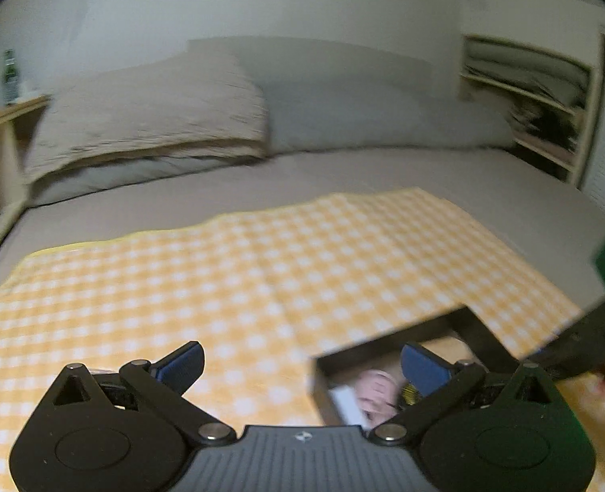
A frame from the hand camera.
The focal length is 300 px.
The surface at (x=419, y=338) appears at a camera distance of 12.2 inches.
The estimated distance from the surface at (x=452, y=269) to the surface at (x=419, y=338) is 8.6 inches.
Measured point to point, the surface at (x=251, y=348) and the surface at (x=78, y=121) are 28.8 inches apart.
Between the surface at (x=452, y=269) and the surface at (x=220, y=26), the one that lies farther from the camera is the surface at (x=220, y=26).
Ranking the surface at (x=78, y=121) and the surface at (x=251, y=348) by depth, the farther comes out as the surface at (x=78, y=121).
